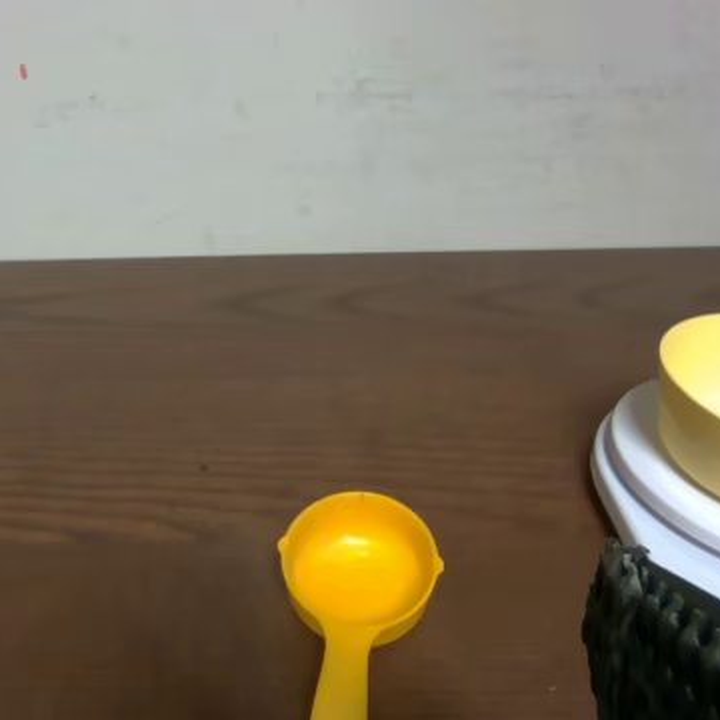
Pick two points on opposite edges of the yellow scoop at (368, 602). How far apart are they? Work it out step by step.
True size ≈ 5.5 cm
Endpoints: (302, 616), (433, 589)
Apparent size = √((433 - 302)² + (616 - 589)²) = 134 px
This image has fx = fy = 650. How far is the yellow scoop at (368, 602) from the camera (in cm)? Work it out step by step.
Distance from the camera = focal length × true size / apparent size = 650 × 5.5 / 134 = 26.7 cm
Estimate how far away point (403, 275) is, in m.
0.578
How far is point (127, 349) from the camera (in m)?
0.475
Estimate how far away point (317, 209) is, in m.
0.590
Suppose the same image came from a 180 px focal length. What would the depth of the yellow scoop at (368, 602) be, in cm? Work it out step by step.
Distance from the camera = focal length × true size / apparent size = 180 × 5.5 / 134 = 7.4 cm
